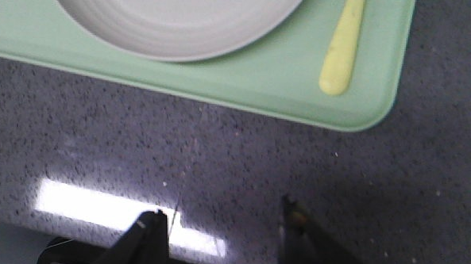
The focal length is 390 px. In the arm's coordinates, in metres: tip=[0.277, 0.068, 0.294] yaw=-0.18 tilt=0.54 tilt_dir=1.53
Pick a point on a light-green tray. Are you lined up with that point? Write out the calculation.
Light-green tray: at (13, 18)
Going straight down, the gripper lands at: (242, 213)
Error right in the image ≈ -0.183 m
Error up in the image ≈ 0.162 m
Image right, in the arm's axes = (cos(yaw), sin(yaw)) = (cos(-0.18), sin(-0.18)) = (0.984, -0.179)
Image up, in the arm's axes = (-sin(yaw), cos(yaw)) = (0.179, 0.984)
Move = error right × image right + error up × image up = -0.183 × (0.984, -0.179) + 0.162 × (0.179, 0.984) = (-0.151, 0.192) m
Goal = tip + move = (0.277, 0.068) + (-0.151, 0.192) = (0.126, 0.260) m
Distance to move = √((-0.151)² + 0.192²) = 0.244 m
Lined up (within 0.02 m)? 0.244 ≥ 0.02, so no
